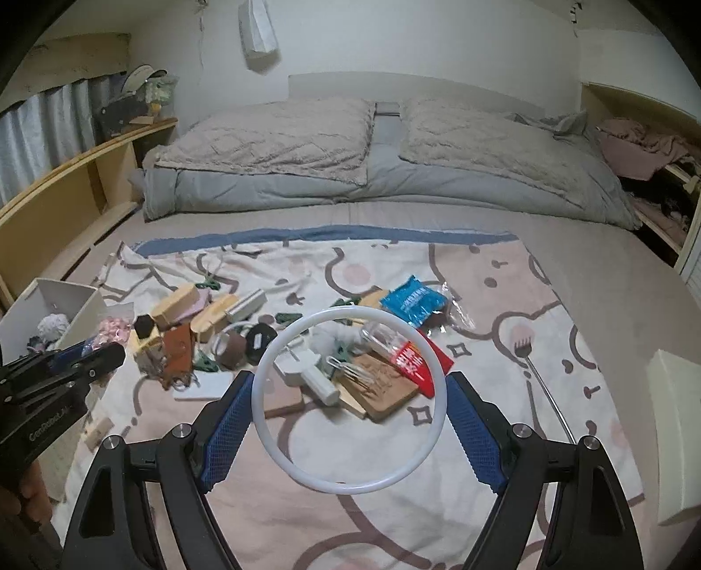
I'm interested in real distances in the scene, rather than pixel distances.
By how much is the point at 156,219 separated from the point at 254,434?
801mm

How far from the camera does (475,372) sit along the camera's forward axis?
0.29 meters

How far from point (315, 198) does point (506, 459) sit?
75.2 centimetres

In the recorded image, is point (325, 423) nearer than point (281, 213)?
Yes

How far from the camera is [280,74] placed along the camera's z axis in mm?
853

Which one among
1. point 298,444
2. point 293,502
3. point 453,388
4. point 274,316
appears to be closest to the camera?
point 453,388

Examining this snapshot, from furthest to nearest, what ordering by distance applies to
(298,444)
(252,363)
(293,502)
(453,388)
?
(252,363) > (298,444) > (293,502) > (453,388)

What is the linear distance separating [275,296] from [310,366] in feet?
0.55

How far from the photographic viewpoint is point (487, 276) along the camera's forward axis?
17.39 inches

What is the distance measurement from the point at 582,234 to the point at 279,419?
930 mm

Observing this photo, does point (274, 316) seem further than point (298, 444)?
Yes

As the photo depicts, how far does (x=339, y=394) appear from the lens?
250mm

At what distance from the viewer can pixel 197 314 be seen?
1.210 ft

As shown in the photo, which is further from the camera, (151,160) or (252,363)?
(151,160)

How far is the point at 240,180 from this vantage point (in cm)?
71.0

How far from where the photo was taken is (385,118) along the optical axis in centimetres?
88.8

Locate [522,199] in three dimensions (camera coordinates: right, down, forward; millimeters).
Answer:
(526, -271, 696)

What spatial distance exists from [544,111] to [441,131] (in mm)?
730

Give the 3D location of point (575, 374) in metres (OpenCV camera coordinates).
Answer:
(0.304, 0.115, 0.262)

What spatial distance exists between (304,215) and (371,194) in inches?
8.03

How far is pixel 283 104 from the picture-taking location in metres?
0.84

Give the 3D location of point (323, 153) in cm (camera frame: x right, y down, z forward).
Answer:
(-7.6, -37.4, 71.6)

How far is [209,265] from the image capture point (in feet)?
1.53
